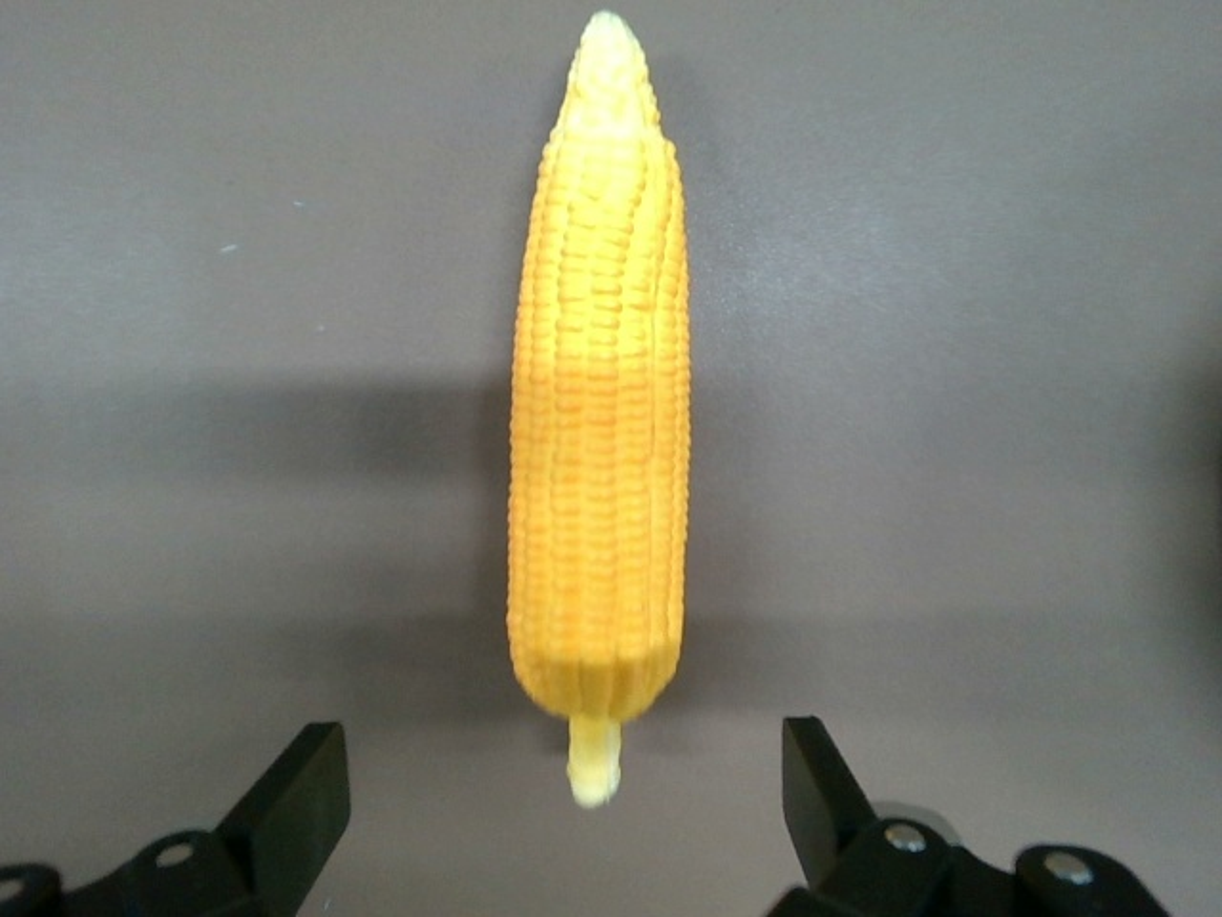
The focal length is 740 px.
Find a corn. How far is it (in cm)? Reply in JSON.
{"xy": [600, 428], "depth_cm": 18.0}
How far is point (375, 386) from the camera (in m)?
0.224
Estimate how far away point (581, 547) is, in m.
0.184
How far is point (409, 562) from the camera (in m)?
0.232
